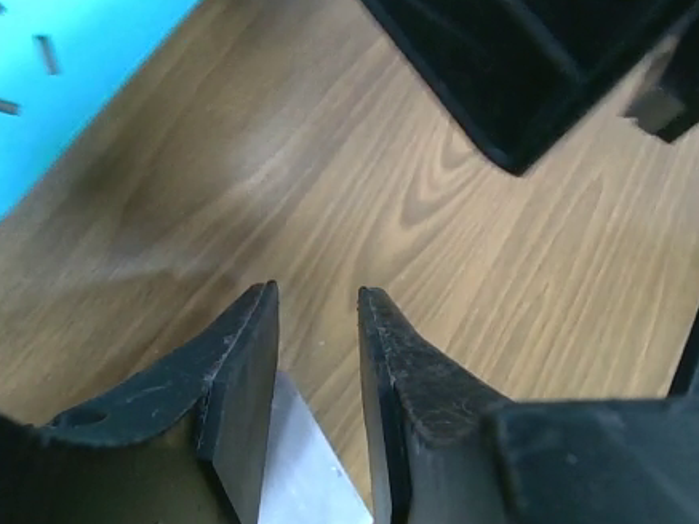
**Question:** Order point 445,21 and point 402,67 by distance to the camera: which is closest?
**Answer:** Point 445,21

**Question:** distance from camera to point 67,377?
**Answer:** Roughly 14.9 centimeters

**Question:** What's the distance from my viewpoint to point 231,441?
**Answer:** Roughly 9.0 centimeters

